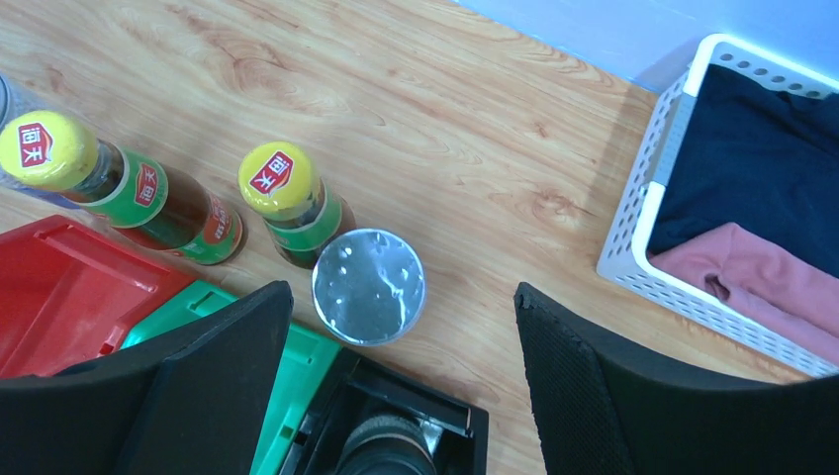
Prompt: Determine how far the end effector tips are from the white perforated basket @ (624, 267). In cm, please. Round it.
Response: 24 cm.

